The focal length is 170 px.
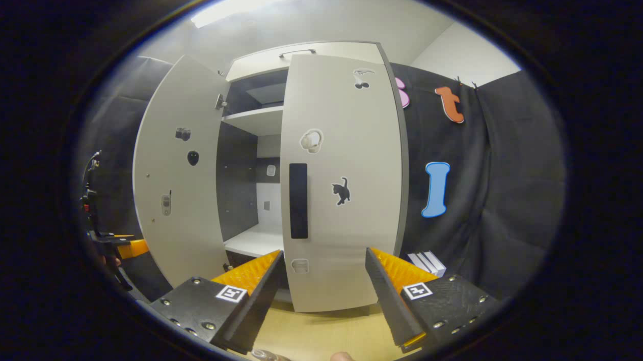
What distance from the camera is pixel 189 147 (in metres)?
0.280

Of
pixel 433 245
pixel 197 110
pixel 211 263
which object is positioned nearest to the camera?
pixel 197 110

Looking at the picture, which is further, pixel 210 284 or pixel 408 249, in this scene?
pixel 408 249

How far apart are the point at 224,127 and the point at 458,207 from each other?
44.32 inches

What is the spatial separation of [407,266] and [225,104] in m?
0.567

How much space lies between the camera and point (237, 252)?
427 millimetres

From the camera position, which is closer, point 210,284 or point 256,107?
point 210,284

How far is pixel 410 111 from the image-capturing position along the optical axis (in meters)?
0.646

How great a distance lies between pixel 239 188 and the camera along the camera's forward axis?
1.806 feet

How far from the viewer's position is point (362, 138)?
1.083 ft

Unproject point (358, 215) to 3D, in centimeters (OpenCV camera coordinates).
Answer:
(8.1, 8.5, 33.6)

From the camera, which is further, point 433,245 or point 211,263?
point 433,245

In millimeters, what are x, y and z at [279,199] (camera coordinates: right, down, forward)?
(-179, 93, 683)

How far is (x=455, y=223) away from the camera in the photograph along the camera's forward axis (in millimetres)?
652

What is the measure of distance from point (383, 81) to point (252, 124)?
16.89 inches

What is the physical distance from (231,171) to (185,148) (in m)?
0.231

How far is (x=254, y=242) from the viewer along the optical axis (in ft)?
1.621

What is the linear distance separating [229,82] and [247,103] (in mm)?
152

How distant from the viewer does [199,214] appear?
1.051 ft

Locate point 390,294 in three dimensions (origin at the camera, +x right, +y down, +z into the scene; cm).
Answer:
(4.2, 7.8, 6.9)

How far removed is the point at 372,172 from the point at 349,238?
17.2 centimetres

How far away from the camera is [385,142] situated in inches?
13.12

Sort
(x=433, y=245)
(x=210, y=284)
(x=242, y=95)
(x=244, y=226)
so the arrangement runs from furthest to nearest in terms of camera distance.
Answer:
(x=433, y=245)
(x=244, y=226)
(x=242, y=95)
(x=210, y=284)
